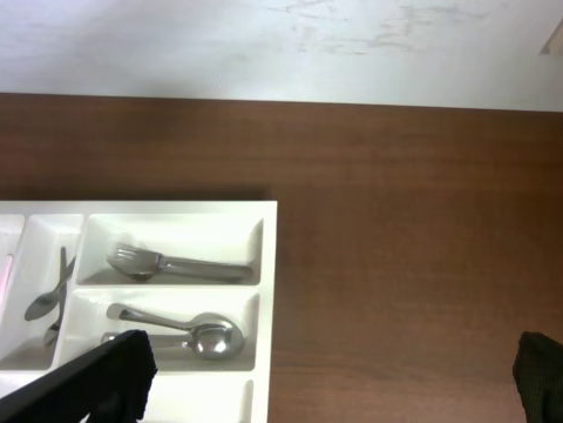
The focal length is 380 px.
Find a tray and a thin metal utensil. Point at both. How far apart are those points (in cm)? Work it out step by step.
Tray: pixel (13, 233), depth ≈ 55.2 cm
Thin metal utensil: pixel (141, 263), depth ≈ 53.2 cm
Difference in the image plane ≈ 20.3 cm
Depth difference = 55.2 - 53.2 = 2.0 cm
Distance = sqrt(difference in the image plane^2 + depth difference^2) = sqrt(20.3^2 + 2.0^2) = 20.4 cm
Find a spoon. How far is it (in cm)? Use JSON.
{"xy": [214, 338], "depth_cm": 49.8}
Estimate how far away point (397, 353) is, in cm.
50.4
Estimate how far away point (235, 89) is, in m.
0.623
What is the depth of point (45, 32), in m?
0.525
